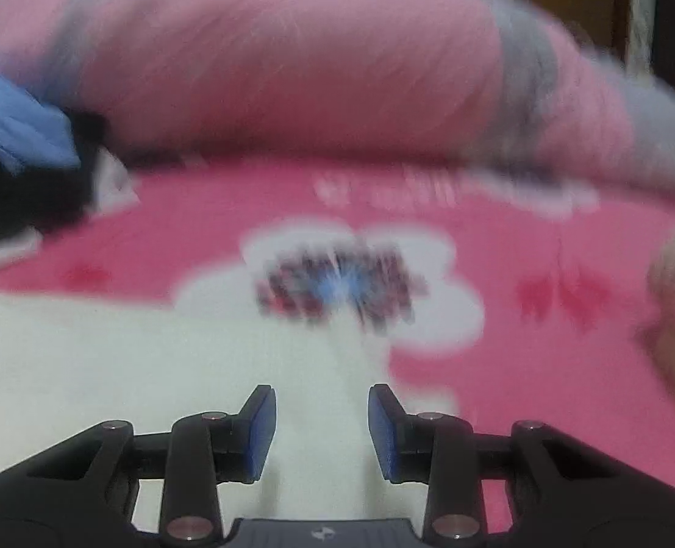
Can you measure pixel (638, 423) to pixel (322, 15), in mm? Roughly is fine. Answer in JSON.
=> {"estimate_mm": 523}
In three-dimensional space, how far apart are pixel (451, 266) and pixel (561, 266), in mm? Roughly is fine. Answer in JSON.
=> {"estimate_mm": 122}
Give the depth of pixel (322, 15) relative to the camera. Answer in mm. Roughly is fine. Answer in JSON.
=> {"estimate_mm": 487}
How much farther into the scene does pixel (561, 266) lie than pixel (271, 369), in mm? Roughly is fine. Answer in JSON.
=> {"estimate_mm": 182}
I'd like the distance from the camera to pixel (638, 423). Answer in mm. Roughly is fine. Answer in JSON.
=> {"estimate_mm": 237}
